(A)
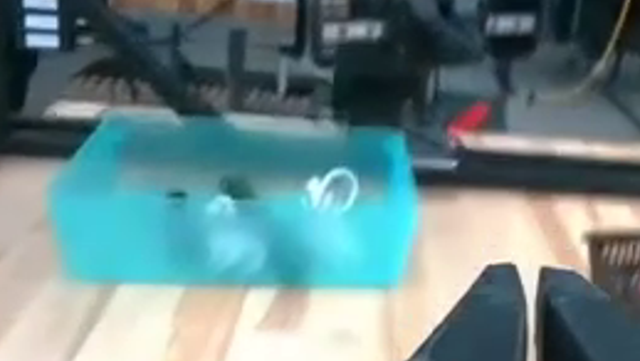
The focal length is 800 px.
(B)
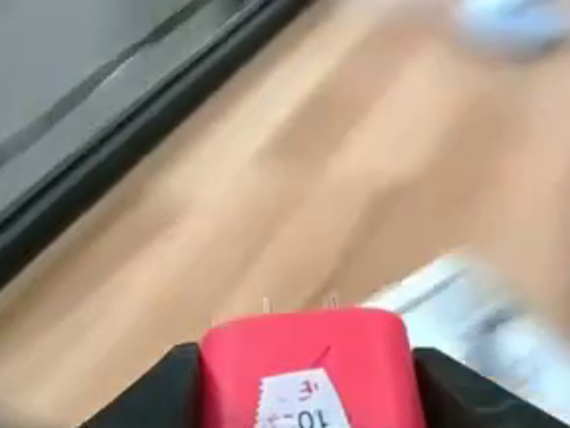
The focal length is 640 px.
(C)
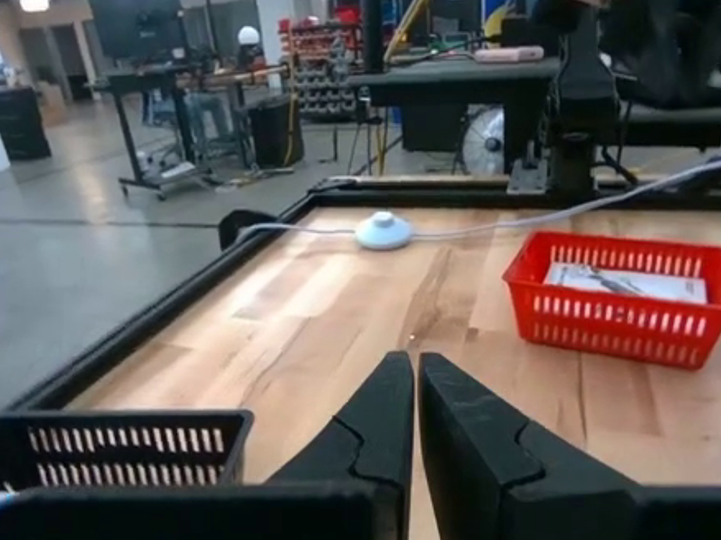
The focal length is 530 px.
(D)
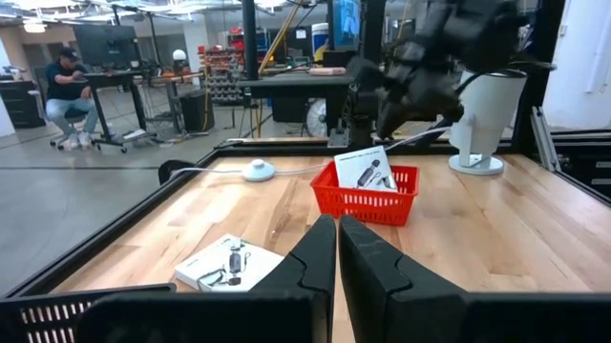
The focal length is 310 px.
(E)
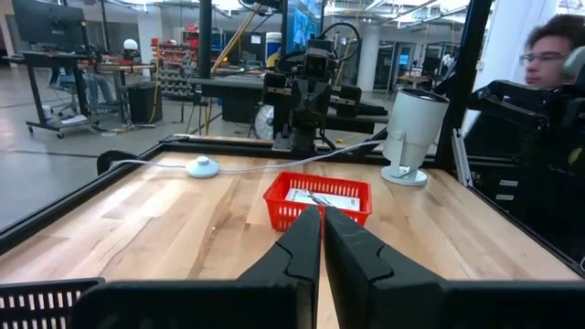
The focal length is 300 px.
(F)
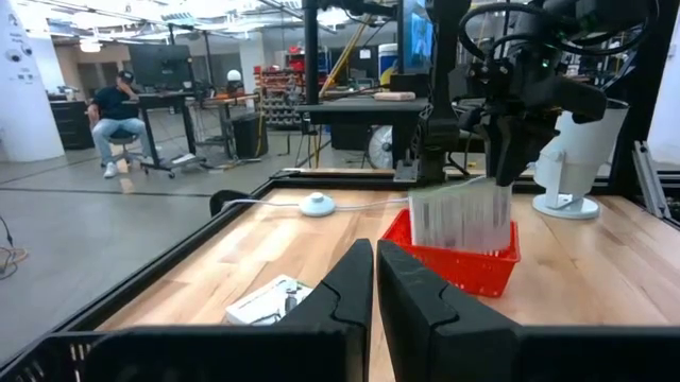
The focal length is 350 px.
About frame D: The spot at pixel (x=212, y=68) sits 380.4 cm from the camera.
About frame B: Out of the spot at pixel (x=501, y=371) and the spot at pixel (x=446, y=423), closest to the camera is the spot at pixel (x=446, y=423).
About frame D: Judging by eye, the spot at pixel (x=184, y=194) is 61.3 cm from the camera.
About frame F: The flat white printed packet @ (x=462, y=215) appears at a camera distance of 41.0 cm.
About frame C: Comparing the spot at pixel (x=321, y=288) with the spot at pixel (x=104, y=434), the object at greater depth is the spot at pixel (x=321, y=288).
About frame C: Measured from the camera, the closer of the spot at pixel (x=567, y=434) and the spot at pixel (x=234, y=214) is the spot at pixel (x=567, y=434).
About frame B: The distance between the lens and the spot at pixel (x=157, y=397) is 8.1 cm.
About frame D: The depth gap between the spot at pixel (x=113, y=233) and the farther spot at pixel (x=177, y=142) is 298.4 cm.
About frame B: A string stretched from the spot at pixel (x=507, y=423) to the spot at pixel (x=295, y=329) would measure 3.5 cm.
